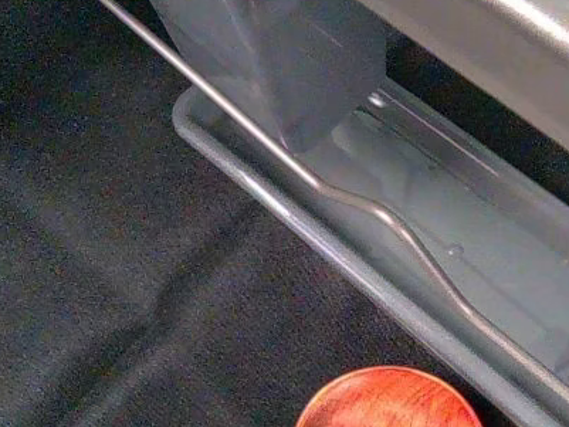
The actual distance between the point at [239, 231] and the point at [389, 148] is close to 67 mm.
Looking through the camera, the point at [24, 107] is about 261 mm away.
The nearer to the camera, of the point at [390, 195] and the point at [354, 74], is the point at [354, 74].
Comparing the point at [239, 231] with the point at [270, 44], the object at greater depth is the point at [239, 231].
The distance separating the point at [270, 44] and the point at [354, 74] is roughly 40 mm.
The point at [385, 125] is at a depth of 217 mm.
The point at [385, 125] lies at a distance from the point at [390, 195] of about 29 mm.
